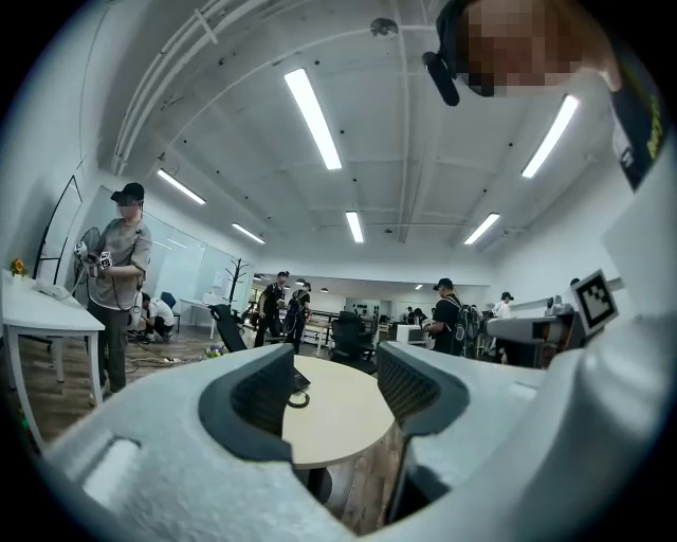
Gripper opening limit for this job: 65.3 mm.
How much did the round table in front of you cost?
I can't tell the table's price from this photo.
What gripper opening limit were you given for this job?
65.3 mm
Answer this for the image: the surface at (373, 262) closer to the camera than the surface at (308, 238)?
yes
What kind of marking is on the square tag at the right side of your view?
A black-and-white blocky marker pattern
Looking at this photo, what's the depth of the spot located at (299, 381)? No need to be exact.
0.6 m
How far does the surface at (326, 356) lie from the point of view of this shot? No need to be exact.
3.6 m
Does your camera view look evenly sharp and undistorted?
No, it has strong fisheye distortion with dark corners, and the distant parts look soft.
